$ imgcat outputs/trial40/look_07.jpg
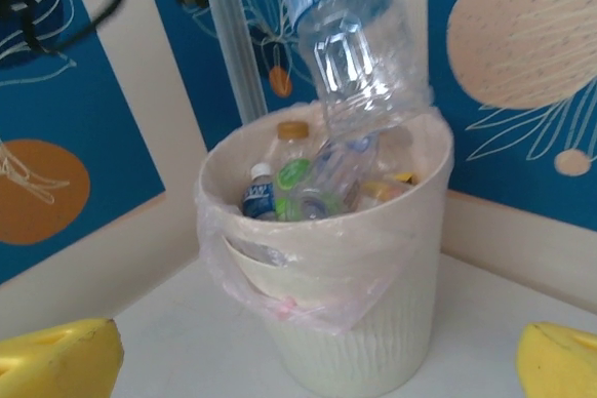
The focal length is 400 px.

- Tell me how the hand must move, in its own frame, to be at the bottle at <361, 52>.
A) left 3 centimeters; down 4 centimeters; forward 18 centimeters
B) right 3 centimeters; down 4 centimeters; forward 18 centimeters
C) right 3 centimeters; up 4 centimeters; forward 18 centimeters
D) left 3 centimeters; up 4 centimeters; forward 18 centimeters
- C
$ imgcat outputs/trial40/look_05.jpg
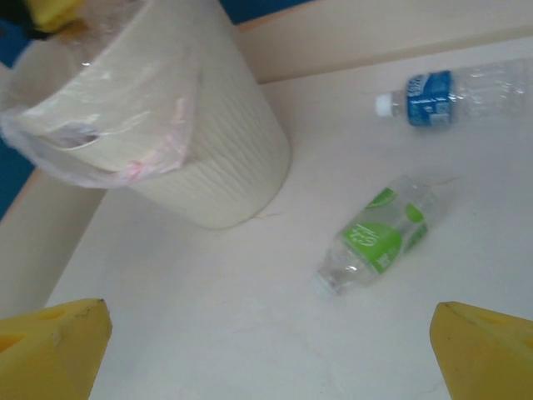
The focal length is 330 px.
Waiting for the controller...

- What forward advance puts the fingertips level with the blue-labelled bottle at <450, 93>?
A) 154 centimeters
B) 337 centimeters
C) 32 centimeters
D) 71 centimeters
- C
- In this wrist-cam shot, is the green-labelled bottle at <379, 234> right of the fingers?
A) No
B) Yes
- B
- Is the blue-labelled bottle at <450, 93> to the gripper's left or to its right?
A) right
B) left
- A
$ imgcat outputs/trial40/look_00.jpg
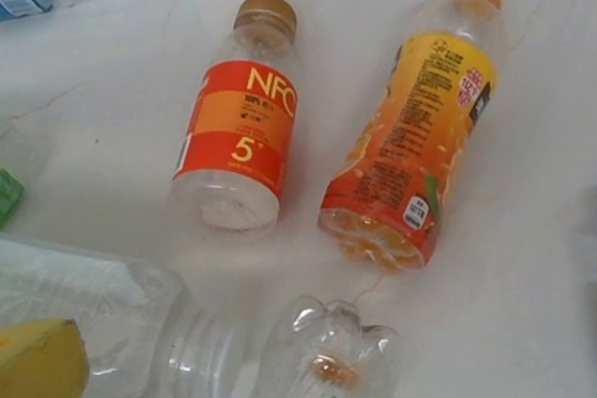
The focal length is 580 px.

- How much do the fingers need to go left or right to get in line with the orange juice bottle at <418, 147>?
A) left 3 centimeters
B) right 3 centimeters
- B
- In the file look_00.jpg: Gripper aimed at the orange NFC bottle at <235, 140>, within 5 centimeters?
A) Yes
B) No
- B
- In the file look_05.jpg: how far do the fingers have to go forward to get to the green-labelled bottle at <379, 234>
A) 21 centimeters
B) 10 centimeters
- A
